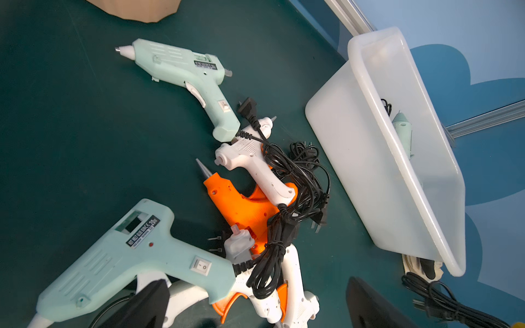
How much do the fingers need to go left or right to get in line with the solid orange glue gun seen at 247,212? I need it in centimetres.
left by 1.4 centimetres
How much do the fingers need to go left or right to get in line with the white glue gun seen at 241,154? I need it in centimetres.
left by 2.0 centimetres
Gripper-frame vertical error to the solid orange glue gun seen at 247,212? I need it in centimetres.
down by 4.0 centimetres
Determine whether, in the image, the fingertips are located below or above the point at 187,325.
above
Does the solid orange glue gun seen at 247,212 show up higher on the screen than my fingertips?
yes
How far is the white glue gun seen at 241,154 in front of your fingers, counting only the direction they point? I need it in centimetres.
14.1 centimetres
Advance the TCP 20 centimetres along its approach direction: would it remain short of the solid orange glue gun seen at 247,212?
no
